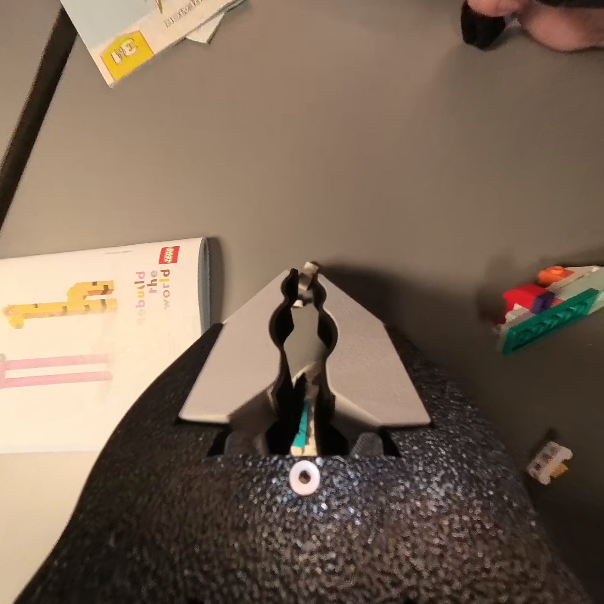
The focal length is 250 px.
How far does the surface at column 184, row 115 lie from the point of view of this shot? about 182mm
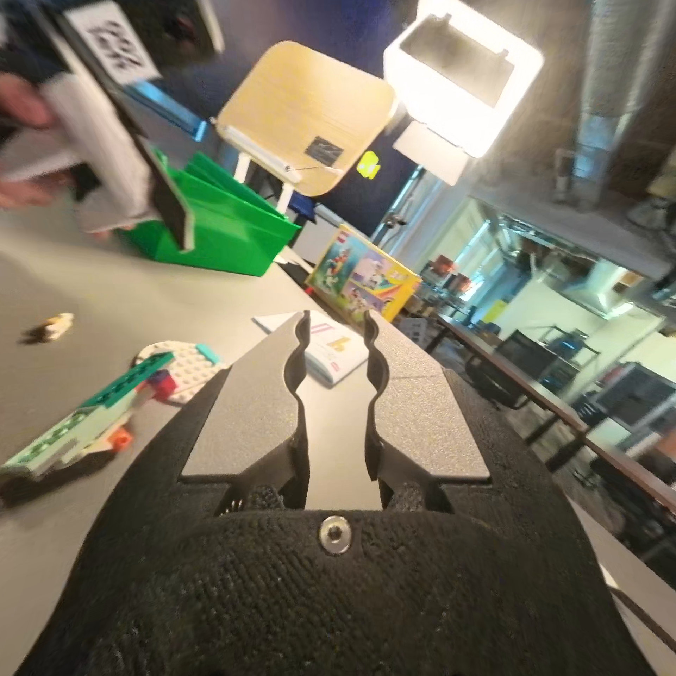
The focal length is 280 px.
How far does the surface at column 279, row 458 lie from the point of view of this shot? about 69mm
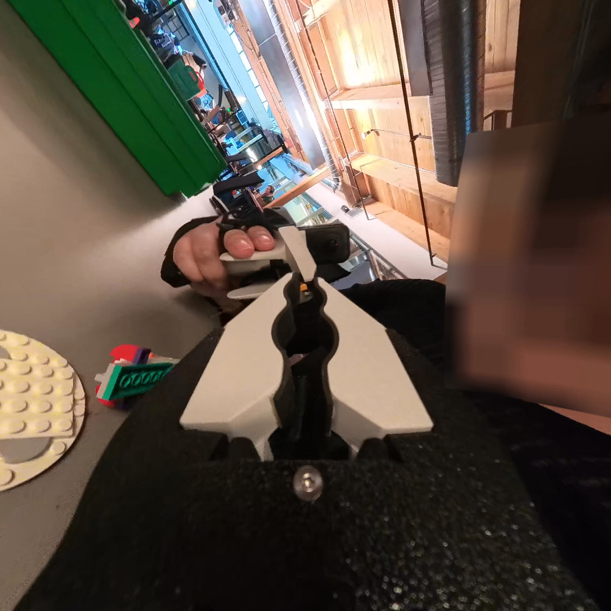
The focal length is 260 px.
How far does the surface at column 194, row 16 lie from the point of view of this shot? about 4483mm
